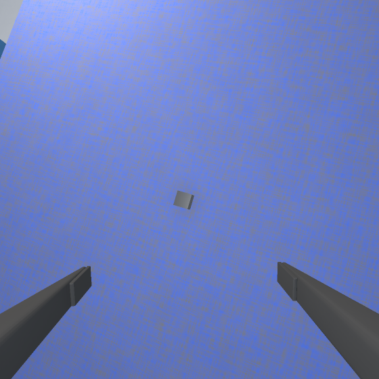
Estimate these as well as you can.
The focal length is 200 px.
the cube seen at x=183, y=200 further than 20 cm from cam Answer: yes
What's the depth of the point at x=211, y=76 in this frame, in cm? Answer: around 41.5 cm
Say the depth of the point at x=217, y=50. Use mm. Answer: around 419 mm
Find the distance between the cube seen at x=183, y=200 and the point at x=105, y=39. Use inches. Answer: around 16.6 in
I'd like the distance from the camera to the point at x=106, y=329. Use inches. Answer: around 15.5 in
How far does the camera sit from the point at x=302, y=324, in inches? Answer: around 13.2 in
